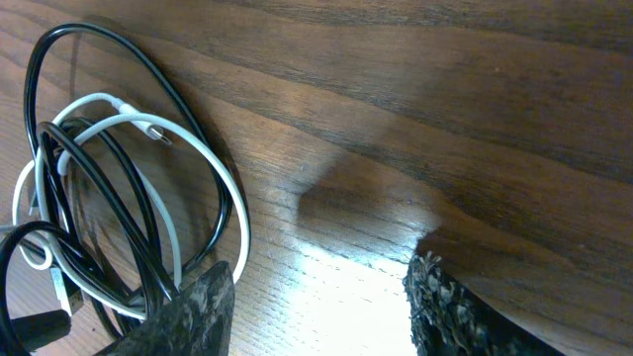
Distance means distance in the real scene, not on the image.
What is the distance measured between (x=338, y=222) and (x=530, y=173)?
0.178ft

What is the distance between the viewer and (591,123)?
0.229ft

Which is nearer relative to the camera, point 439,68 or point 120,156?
point 439,68

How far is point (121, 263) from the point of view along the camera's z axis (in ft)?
0.559

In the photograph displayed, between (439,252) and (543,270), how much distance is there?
25mm

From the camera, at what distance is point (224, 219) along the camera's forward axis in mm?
125

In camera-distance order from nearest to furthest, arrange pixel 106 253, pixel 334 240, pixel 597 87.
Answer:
1. pixel 597 87
2. pixel 334 240
3. pixel 106 253

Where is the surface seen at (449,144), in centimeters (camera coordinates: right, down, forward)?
(3.6, -0.8, 8.4)

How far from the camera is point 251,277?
128mm

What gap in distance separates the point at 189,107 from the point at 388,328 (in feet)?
0.349

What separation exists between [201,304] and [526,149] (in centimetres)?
8.4

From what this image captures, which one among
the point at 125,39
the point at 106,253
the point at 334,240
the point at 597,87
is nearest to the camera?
the point at 597,87

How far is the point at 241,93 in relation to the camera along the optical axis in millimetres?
111

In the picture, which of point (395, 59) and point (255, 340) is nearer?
point (395, 59)

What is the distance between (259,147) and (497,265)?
0.264ft

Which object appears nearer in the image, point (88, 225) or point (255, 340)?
point (255, 340)

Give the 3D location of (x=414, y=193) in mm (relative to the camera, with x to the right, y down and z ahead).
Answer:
(29, 5, 91)

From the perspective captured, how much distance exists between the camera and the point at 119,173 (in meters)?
0.150

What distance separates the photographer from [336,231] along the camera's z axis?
105 mm

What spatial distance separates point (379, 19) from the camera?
85mm

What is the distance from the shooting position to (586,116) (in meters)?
0.070

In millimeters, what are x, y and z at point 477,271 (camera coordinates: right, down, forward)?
(45, 26, 88)

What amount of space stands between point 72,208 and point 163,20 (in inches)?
5.00
